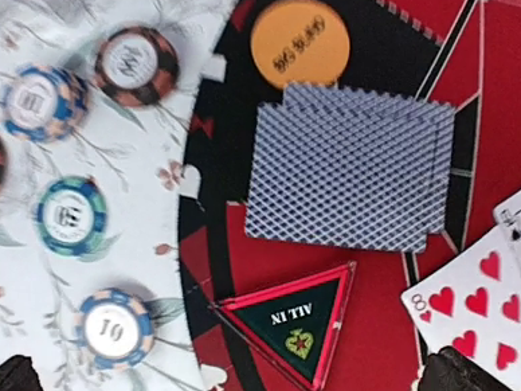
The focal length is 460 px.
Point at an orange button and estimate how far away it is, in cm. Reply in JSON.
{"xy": [301, 43], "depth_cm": 21.8}
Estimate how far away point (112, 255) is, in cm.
21.7
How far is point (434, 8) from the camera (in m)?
0.218
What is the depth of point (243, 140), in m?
0.216
